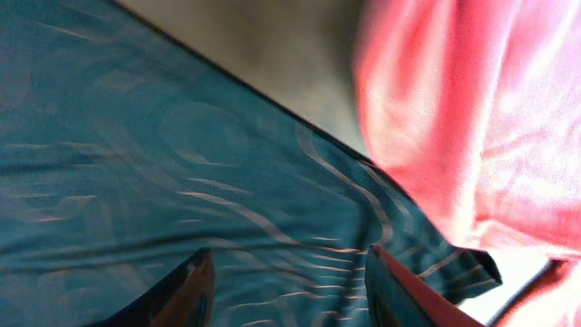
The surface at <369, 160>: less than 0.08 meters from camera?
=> no
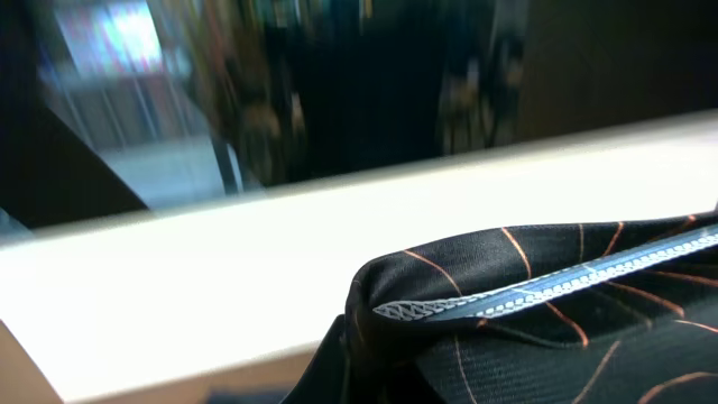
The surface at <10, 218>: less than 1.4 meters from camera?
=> yes
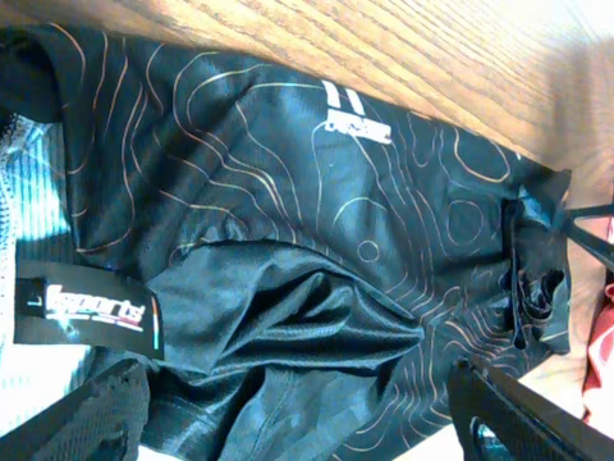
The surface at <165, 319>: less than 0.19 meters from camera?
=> yes
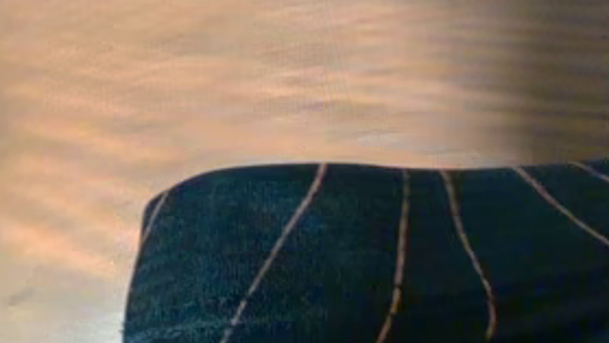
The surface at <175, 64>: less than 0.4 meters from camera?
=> yes
